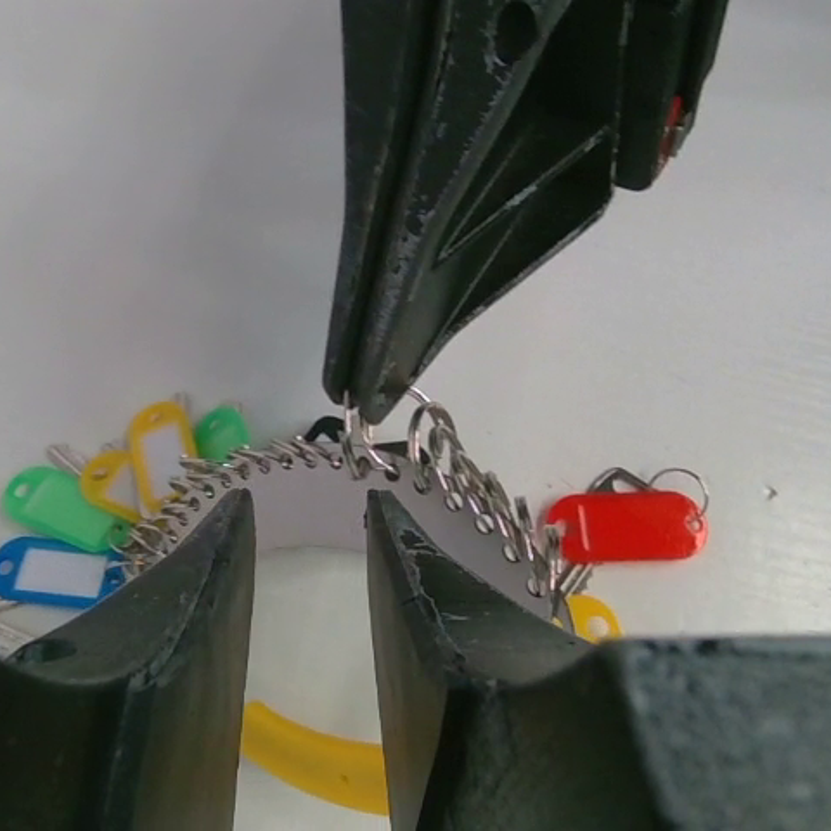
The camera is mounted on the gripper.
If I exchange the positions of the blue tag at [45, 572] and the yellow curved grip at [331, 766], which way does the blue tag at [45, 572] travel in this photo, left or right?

Right.

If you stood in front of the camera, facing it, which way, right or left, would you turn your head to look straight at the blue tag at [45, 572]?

Right.

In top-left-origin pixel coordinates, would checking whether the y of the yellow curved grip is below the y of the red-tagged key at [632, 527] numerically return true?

No.

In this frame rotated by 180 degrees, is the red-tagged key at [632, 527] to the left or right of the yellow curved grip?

Left.

